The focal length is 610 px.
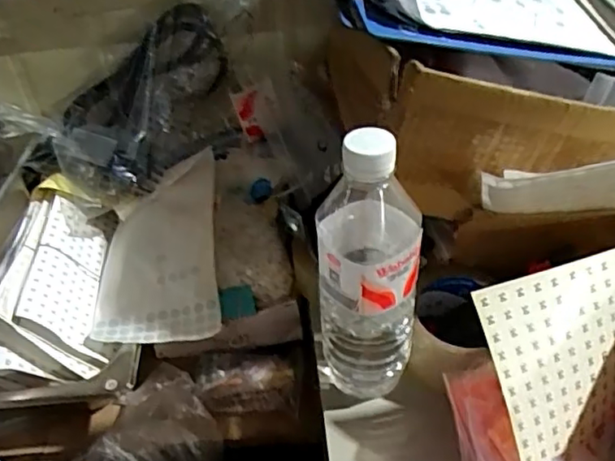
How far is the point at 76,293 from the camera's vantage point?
1.890 ft

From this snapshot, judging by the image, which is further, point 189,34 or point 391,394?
point 189,34

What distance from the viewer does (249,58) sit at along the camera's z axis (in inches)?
26.07

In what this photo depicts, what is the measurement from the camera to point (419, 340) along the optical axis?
485mm

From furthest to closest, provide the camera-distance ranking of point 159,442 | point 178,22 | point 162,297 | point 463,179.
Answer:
point 178,22
point 162,297
point 159,442
point 463,179

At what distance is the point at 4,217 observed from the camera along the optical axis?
0.59 metres

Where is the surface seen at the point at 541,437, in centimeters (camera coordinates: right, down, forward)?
(15.3, 13.6, 40.9)

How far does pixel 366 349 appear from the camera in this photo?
1.480 feet

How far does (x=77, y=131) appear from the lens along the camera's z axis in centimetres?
66.3

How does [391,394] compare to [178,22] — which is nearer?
[391,394]

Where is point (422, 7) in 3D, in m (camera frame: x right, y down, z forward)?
(0.080, -0.156, 0.431)

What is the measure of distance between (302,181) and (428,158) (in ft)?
0.66

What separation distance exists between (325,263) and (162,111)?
12.81 inches

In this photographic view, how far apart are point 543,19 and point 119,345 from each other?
44.9cm

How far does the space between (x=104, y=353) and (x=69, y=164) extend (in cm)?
21.9

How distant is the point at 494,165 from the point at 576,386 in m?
0.16

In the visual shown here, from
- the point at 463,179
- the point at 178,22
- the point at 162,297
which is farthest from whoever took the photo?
the point at 178,22

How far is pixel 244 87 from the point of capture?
0.65 metres

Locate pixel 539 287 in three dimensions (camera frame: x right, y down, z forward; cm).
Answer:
(15.2, 3.8, 40.8)

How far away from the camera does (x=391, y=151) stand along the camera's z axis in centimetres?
36.3

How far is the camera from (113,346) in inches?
21.86

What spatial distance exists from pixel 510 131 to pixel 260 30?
1.176 feet

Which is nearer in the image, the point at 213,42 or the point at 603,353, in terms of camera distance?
the point at 603,353
